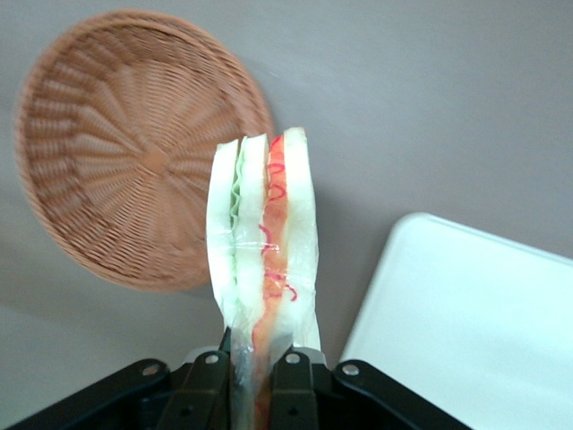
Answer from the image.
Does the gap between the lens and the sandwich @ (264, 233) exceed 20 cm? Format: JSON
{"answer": false}
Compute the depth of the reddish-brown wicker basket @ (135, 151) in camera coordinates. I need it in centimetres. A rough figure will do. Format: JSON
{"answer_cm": 41}
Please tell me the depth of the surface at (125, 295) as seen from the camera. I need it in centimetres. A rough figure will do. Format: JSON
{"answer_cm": 47}
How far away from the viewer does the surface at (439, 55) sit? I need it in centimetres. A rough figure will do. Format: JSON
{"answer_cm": 36}
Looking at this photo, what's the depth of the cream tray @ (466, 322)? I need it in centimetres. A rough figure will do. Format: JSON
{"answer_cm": 42}
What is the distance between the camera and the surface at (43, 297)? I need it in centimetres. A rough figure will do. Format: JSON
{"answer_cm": 48}
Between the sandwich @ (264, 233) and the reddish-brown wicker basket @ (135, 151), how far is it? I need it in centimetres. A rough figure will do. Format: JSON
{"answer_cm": 33}
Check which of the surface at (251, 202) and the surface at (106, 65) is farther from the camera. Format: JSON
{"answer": "surface at (106, 65)"}
